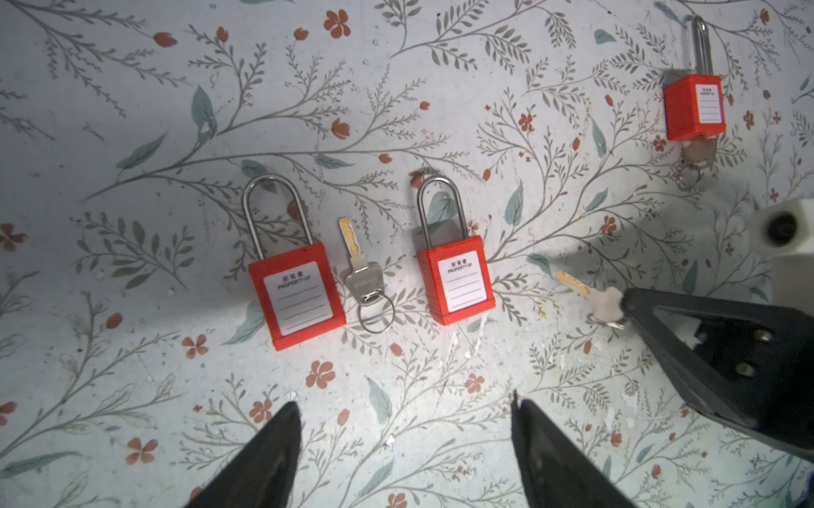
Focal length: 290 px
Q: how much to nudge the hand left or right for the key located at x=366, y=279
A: Left: 0.9 inches.
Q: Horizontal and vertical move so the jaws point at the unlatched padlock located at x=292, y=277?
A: Left: 2.3 inches, up: 0.4 inches.
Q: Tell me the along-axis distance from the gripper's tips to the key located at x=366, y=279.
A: 3.6 inches.
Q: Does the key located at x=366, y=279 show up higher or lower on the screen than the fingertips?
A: Higher.
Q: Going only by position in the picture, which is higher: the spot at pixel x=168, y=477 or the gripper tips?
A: The gripper tips.
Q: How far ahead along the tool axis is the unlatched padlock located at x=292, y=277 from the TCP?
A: 2.7 inches.
